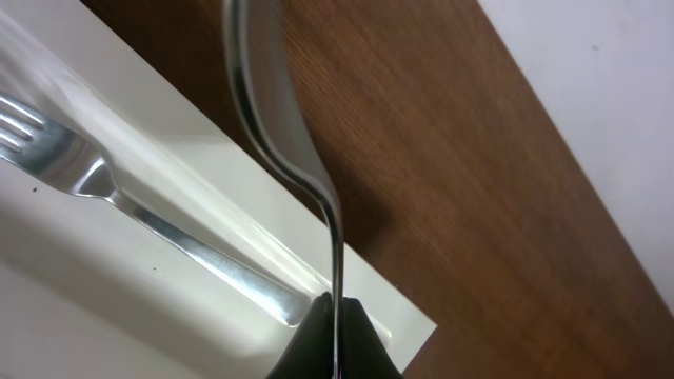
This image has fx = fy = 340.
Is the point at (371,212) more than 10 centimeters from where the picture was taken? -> yep
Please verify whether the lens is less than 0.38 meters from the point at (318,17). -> yep
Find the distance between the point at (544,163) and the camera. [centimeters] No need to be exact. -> approx. 28 centimeters
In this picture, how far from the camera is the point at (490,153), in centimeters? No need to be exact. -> approx. 25 centimeters
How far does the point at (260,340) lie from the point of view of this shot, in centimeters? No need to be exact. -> approx. 20 centimeters
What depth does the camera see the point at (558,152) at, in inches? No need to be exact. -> approx. 11 inches
